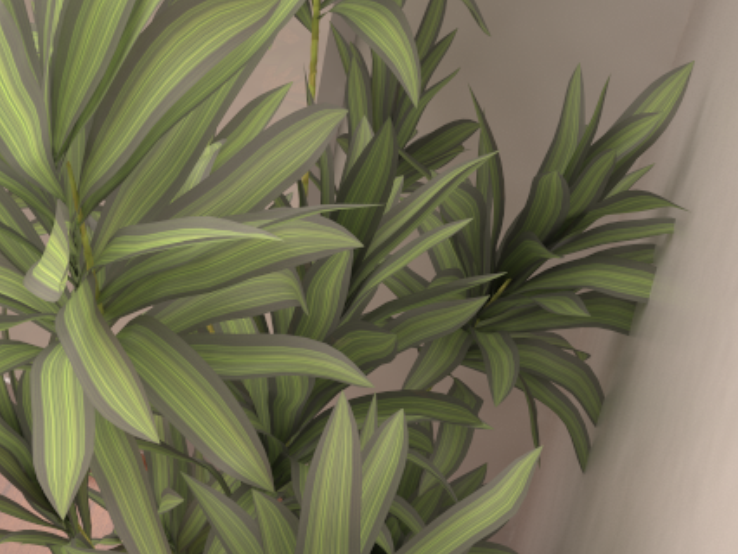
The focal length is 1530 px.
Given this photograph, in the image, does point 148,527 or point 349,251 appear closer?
point 148,527

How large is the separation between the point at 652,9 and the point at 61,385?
180 cm

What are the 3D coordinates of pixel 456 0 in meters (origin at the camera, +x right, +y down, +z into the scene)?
(0.16, -0.51, 3.04)

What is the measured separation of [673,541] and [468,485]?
110 centimetres

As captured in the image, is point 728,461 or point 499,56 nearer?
point 728,461

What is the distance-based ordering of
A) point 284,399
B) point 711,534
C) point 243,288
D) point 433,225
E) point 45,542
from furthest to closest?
point 433,225 > point 284,399 > point 45,542 > point 243,288 > point 711,534

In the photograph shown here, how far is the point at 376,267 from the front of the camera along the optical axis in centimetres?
212

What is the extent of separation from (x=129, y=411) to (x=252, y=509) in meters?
0.72

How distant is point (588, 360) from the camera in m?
3.04

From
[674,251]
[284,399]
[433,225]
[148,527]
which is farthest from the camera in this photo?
[433,225]

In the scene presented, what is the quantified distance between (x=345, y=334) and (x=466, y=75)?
120 centimetres

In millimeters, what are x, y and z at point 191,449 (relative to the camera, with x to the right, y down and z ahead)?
(-434, 418, 3713)

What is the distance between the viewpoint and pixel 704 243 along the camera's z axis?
78.0 inches

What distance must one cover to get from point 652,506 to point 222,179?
2.09ft

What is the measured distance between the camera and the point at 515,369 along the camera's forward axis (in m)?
2.32

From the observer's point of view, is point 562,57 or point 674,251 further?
point 562,57

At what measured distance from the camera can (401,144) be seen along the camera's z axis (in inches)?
108

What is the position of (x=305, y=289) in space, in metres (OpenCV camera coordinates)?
(-0.08, 0.02, 1.99)

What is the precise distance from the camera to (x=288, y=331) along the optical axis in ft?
6.80

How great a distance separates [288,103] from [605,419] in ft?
3.51

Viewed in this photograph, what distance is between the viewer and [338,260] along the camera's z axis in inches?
75.8

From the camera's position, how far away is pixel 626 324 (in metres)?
2.50

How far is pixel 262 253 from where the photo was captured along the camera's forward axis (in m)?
1.60
